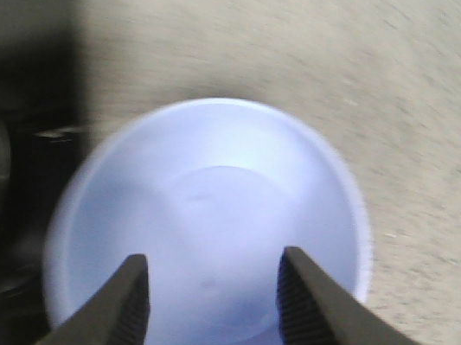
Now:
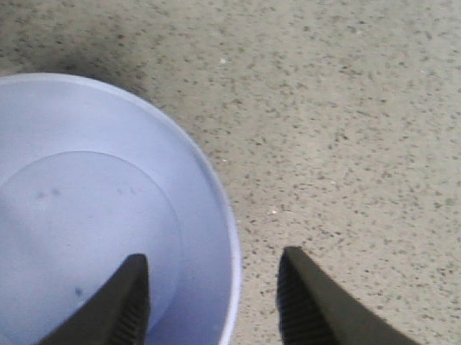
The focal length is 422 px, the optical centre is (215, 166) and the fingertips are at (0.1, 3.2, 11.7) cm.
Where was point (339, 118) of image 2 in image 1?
[458, 156]
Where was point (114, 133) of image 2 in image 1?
[261, 151]
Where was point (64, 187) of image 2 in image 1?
[212, 194]
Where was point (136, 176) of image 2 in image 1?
[273, 190]
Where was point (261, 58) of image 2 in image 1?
[386, 101]
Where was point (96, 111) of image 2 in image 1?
[250, 132]
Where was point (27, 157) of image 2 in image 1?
[185, 167]
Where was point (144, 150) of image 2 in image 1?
[284, 167]
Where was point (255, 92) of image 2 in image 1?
[378, 129]
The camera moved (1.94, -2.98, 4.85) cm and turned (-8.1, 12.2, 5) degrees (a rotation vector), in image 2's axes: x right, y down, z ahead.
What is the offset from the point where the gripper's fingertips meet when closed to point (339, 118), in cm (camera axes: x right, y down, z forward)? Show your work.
In image 1: (458, 156)
Lens distortion: small
With the camera's turn undone = (458, 156) rotated by (8.1, -12.2, -5) degrees = (349, 83)
Parallax in y = 83 - 118 = -35 px
Pixels from centre = 83 - 166 = -83 px
Depth = (focal length × move down - pixels from centre × move ahead) / parallax = (422 × (-2.98) - (-83) × 4.85) / (-35) = (-1257.56 - (-402.55)) / (-35) = -855.01 / (-35) = 24.4 cm
Right of the camera = (x - centre x) × depth / focal length = (339 - 215) × 24.4 / 422 = 7.2 cm
Down from the camera = (y - centre y) × depth / focal length = (118 - 166) × 24.4 / 422 = -2.8 cm
From the fingertips = (right, down, depth) - fingertips = (7.2, -2.8, 24.4) - (0.1, 3.2, 11.7) = (7.1, -6.0, 12.7) cm
Between the fingers? no
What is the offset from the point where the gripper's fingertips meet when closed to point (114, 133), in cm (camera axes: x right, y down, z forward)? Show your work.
In image 1: (261, 151)
Lens distortion: small
With the camera's turn undone = (261, 151) rotated by (8.1, -12.2, -5) degrees = (167, 90)
Parallax in x = 167 - 114 = 53 px
Pixels from centre = 167 - 215 = -48 px
Depth = (focal length × move right - pixels from centre × move ahead) / parallax = (422 × 1.94 - (-48) × 4.85) / 53 = (818.68 - (-232.8)) / 53 = 1051.48 / 53 = 19.8 cm
Right of the camera = (x - centre x) × depth / focal length = (114 - 215) × 19.8 / 422 = -4.7 cm
Down from the camera = (y - centre y) × depth / focal length = (133 - 166) × 19.8 / 422 = -1.5 cm
From the fingertips = (right, down, depth) - fingertips = (-4.7, -1.5, 19.8) - (0.1, 3.2, 11.7) = (-4.8, -4.7, 8.1) cm
Between the fingers? no
